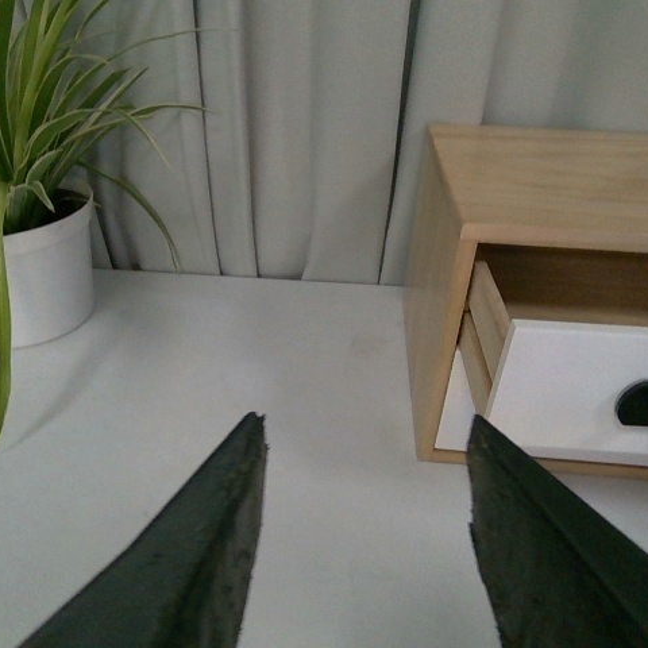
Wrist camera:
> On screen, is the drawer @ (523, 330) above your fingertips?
Yes.
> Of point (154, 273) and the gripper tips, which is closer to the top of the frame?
Point (154, 273).
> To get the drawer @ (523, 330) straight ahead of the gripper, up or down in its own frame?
Down.
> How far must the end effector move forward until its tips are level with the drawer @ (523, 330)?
15.1 cm.
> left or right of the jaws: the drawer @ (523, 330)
Right.
